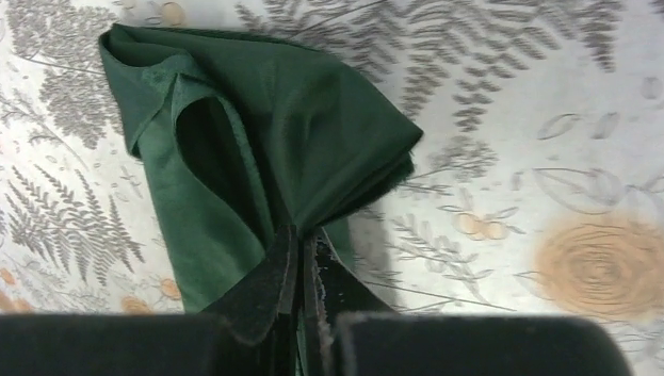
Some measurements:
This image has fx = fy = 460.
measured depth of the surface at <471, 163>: 17 centimeters.
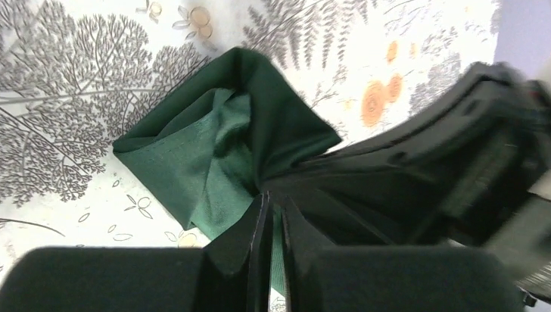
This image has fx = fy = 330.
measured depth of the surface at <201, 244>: 21 centimeters.
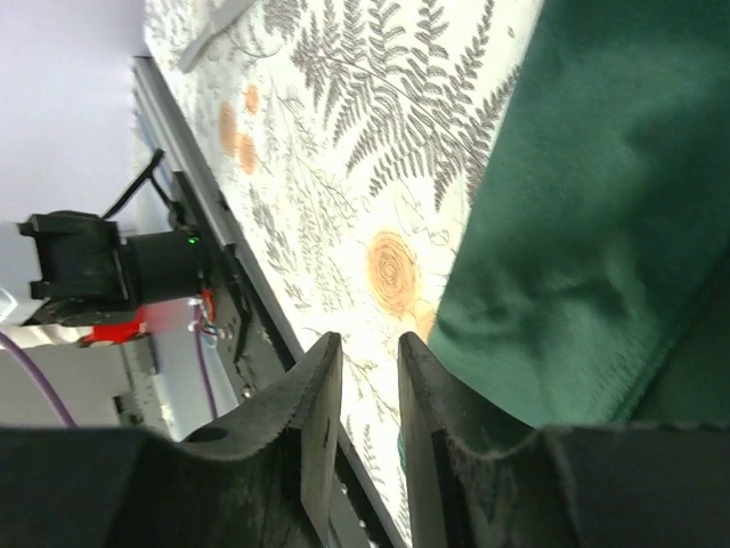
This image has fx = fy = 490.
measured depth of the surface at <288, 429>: 7 centimeters.
